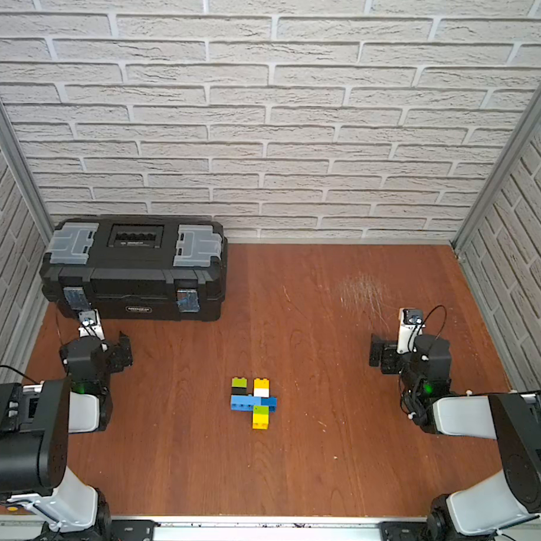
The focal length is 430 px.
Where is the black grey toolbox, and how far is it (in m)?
(94, 268), 0.921 m
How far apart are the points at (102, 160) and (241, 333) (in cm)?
55.5
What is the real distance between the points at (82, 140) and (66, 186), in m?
0.160
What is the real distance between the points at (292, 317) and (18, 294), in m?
0.704
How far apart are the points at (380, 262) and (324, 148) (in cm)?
36.0
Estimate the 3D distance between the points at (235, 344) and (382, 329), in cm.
36.1
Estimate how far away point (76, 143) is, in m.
1.028
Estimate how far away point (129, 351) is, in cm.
89.8
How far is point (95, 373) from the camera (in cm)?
74.6
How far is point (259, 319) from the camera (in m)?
1.064
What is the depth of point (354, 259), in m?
1.194
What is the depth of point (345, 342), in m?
1.019
